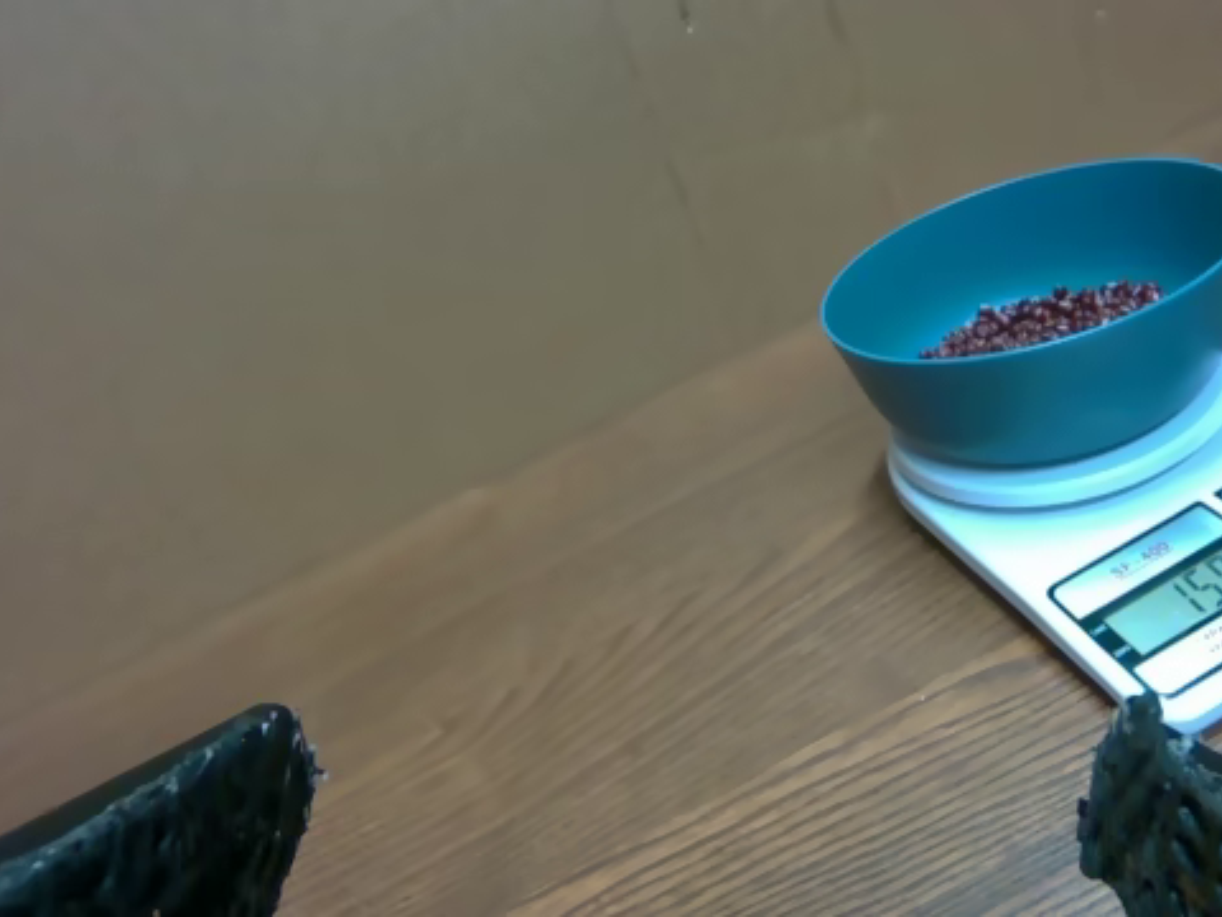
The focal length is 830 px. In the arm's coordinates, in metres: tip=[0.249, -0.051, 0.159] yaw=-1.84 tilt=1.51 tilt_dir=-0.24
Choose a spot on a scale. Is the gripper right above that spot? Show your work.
Scale: pixel (1205, 551)
Going straight down, the gripper lands: below the image
Offset right in the image ≈ 0.122 m
Offset up in the image ≈ 0.160 m
Image right, in the arm's axes = (cos(yaw), sin(yaw)) = (cos(-1.84), sin(-1.84)) = (-0.266, -0.964)
Image up, in the arm's axes = (-sin(yaw), cos(yaw)) = (0.964, -0.266)
Move = offset right * image right + offset up * image up = 0.122 * (-0.266, -0.964) + 0.160 * (0.964, -0.266) = (0.122, -0.160) m
Goal = tip + move = (0.249, -0.051) + (0.122, -0.160) = (0.371, -0.211) m
Length of the move = sqrt(0.122^2 + (-0.160)^2) = 0.201 m
Lined up (within 0.02 m)? 0.201 >= 0.02, so no
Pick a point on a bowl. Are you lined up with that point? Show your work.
Bowl: pixel (1093, 225)
Going straight down, the gripper lands: below the image
Offset right in the image ≈ 0.154 m
Offset up in the image ≈ 0.317 m
Image right, in the arm's axes = (cos(yaw), sin(yaw)) = (cos(-1.84), sin(-1.84)) = (-0.266, -0.964)
Image up, in the arm's axes = (-sin(yaw), cos(yaw)) = (0.964, -0.266)
Move = offset right * image right + offset up * image up = 0.154 * (-0.266, -0.964) + 0.317 * (0.964, -0.266) = (0.265, -0.233) m
Goal = tip + move = (0.249, -0.051) + (0.265, -0.233) = (0.514, -0.284) m
Length of the move = sqrt(0.265^2 + (-0.233)^2) = 0.353 m
Lined up (within 0.02 m)? 0.353 >= 0.02, so no
